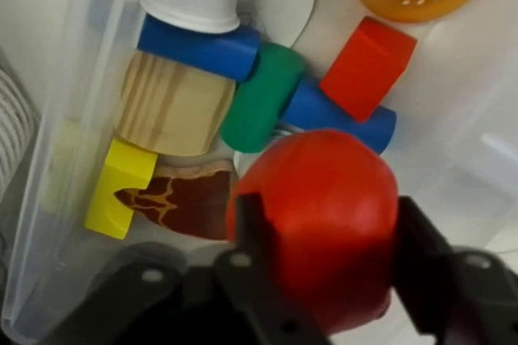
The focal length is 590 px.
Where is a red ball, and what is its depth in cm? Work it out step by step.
Location: (324, 183)
Opposite edges: (261, 156), (391, 283)
Size in the image = sqrt((391 - 261)^2 + (283 - 156)^2) = 182 px
Actual size: about 5.0 cm
Distance from the camera = focal length * actual size / size in the image = 590 * 5.0 / 182 = 16.2 cm
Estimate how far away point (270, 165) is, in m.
0.167
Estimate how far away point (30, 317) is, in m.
0.358
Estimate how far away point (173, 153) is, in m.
0.369
